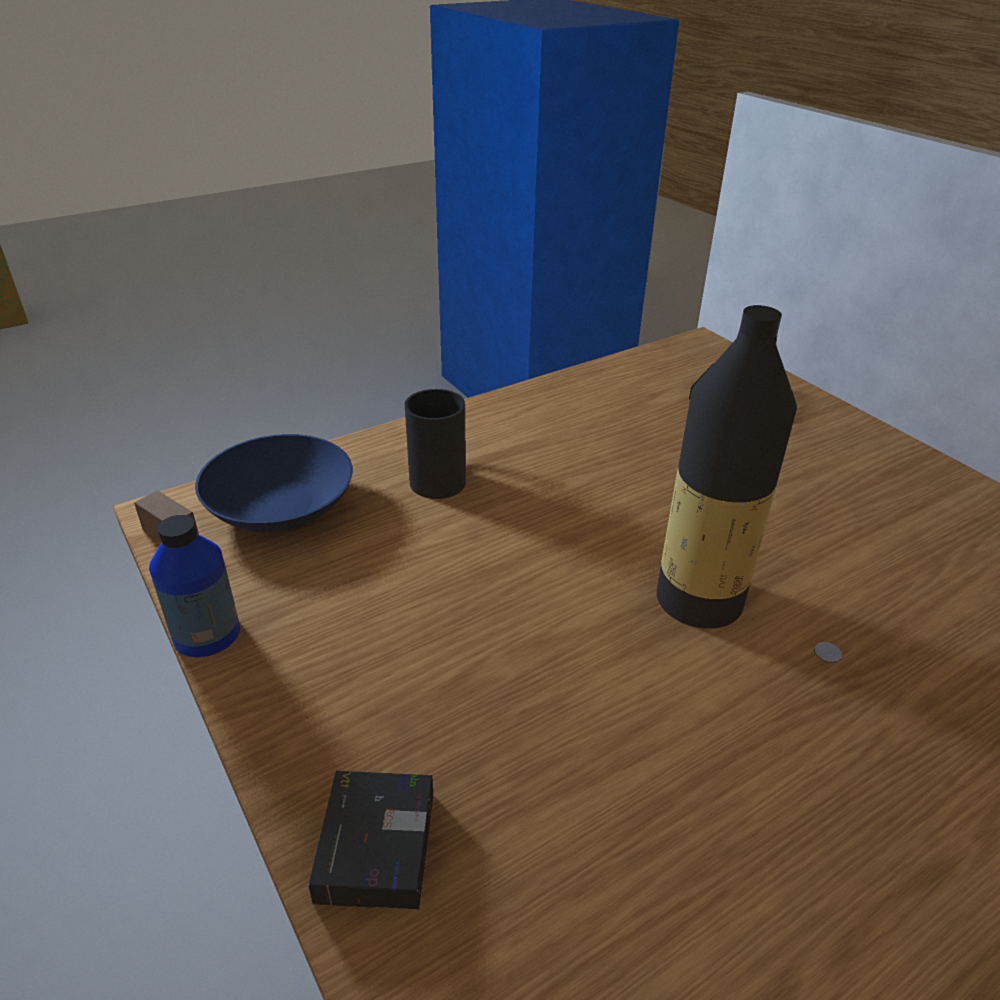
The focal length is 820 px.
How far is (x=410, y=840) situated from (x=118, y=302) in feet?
11.934

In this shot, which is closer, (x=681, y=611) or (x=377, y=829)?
(x=377, y=829)

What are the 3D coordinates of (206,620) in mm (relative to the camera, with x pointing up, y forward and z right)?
(-109, 742, -266)

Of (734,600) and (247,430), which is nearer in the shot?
(734,600)

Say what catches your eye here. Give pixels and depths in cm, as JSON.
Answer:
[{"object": "bowl", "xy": [274, 482], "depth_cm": 98.0}]

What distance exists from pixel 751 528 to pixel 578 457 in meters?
0.341

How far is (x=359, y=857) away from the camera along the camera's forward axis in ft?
1.908

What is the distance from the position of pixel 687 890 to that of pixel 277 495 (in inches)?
24.10

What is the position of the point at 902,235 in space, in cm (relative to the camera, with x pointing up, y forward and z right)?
(32.7, 101.4, 49.8)

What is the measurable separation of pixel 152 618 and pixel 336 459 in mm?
1366

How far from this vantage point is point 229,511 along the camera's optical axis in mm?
924

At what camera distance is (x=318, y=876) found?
570 millimetres

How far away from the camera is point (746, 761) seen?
68.2 cm

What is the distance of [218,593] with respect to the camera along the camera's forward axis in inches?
29.09

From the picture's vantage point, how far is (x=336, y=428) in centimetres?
283.1

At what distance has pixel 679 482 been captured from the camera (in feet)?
2.440

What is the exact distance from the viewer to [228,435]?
2.786 m

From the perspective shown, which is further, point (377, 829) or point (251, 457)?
point (251, 457)
